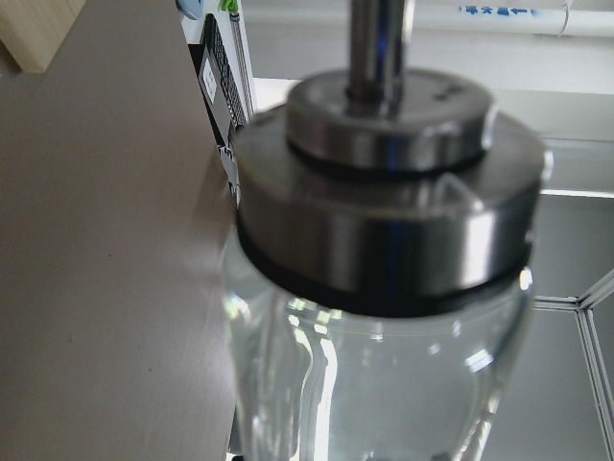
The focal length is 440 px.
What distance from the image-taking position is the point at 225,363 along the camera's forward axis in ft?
3.275

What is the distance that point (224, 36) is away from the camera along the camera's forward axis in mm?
1159

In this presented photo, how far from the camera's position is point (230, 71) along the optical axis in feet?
3.835

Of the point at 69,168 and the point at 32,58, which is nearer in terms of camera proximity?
the point at 32,58

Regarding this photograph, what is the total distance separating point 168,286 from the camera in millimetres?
631

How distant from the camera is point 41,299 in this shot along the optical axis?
36.1 centimetres

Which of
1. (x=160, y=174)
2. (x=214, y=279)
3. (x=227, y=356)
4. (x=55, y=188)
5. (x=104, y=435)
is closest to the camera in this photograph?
(x=55, y=188)

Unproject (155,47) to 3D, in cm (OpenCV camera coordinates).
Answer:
(-18.4, -22.0, 53.7)

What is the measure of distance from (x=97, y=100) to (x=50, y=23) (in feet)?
0.334

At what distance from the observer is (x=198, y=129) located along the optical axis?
711 millimetres

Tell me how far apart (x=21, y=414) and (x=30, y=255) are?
0.408 feet

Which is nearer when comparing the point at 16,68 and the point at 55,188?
the point at 16,68

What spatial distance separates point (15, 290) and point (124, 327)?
7.42 inches

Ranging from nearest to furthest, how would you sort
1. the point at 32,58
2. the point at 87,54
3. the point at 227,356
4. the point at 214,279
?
the point at 32,58 < the point at 87,54 < the point at 214,279 < the point at 227,356

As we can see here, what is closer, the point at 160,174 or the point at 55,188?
the point at 55,188

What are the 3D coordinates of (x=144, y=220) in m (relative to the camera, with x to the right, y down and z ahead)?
(-0.199, -0.011, 0.540)

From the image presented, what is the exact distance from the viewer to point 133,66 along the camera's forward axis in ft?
1.598

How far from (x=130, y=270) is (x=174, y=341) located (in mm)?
194

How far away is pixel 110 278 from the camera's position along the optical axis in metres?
0.471

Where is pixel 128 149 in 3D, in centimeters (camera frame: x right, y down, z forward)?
(-19.8, -8.8, 48.8)

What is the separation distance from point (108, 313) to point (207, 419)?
0.495 metres

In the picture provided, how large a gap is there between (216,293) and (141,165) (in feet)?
1.349

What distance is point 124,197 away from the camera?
0.487m
